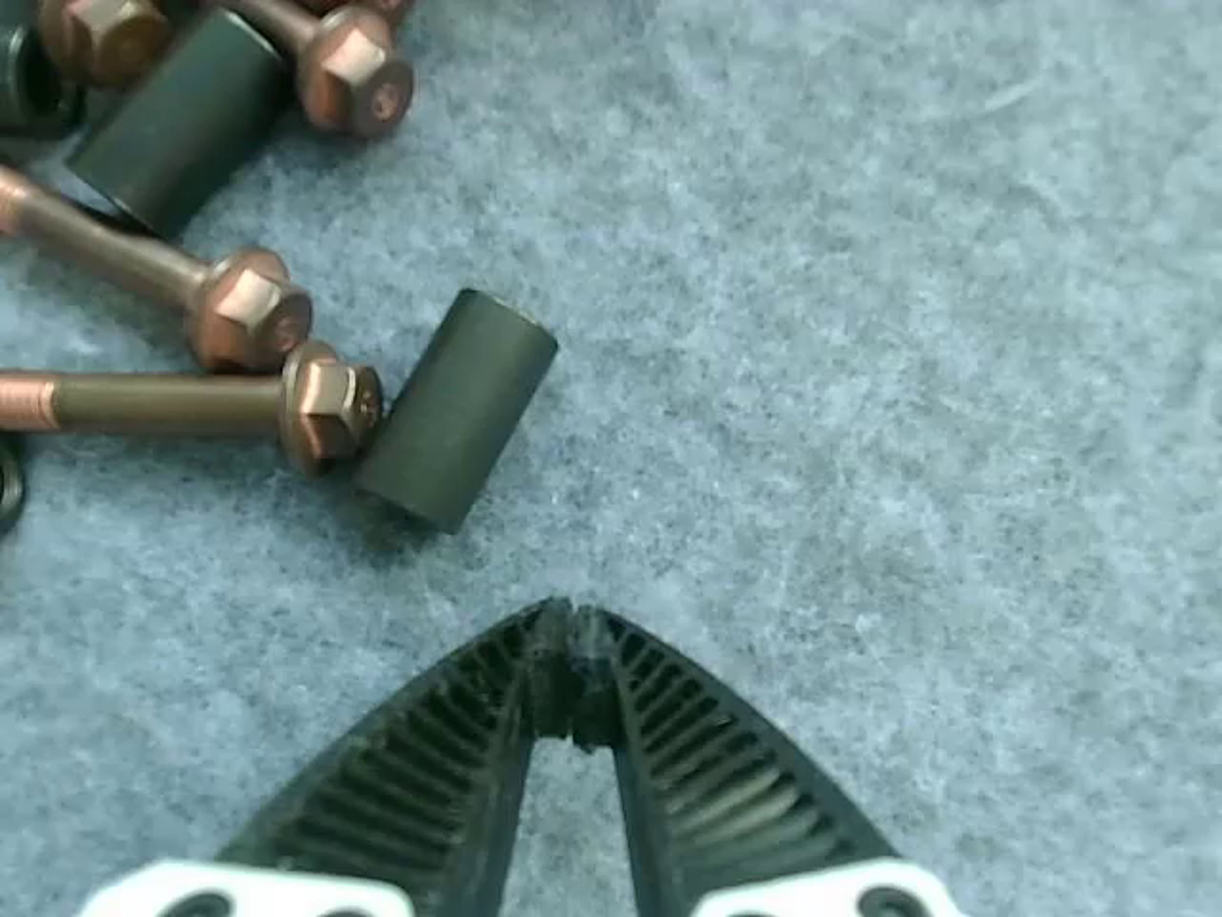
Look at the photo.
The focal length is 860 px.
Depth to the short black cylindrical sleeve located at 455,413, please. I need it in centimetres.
Roughly 12.4 cm from the viewpoint.

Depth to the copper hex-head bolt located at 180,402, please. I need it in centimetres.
Roughly 12.8 cm from the viewpoint.

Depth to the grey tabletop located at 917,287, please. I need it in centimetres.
Roughly 14.4 cm from the viewpoint.

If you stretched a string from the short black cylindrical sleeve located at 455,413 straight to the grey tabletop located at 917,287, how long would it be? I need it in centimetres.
Roughly 7.9 cm.

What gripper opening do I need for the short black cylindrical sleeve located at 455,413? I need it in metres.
About 0.017 m across.

